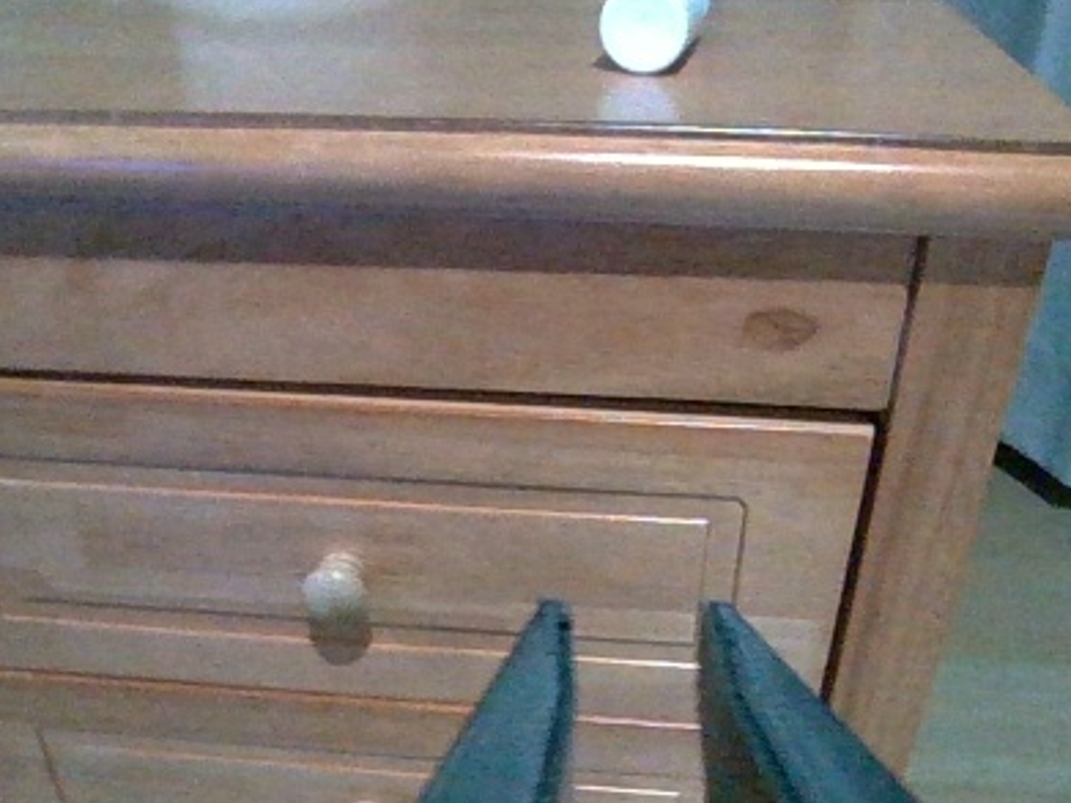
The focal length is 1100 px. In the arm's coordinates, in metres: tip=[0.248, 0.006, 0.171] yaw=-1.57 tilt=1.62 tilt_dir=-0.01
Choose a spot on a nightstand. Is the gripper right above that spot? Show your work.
Nightstand: at (349, 313)
Going straight down, the gripper lands: below the image
Gap right in the image ≈ -0.071 m
Gap up in the image ≈ 0.251 m
Image right, in the arm's axes = (cos(yaw), sin(yaw)) = (cos(-1.57), sin(-1.57)) = (0.001, -1.000)
Image up, in the arm's axes = (-sin(yaw), cos(yaw)) = (1.000, 0.001)
Move = gap right * image right + gap up * image up = -0.071 * (0.001, -1.000) + 0.251 * (1.000, 0.001) = (0.251, 0.071) m
New position = tip + move = (0.248, 0.006) + (0.251, 0.071) = (0.499, 0.077) m
Length of the move = sqrt(0.251^2 + 0.071^2) = 0.261 m
Lined up (within 0.02 m)? 0.261 >= 0.02, so no
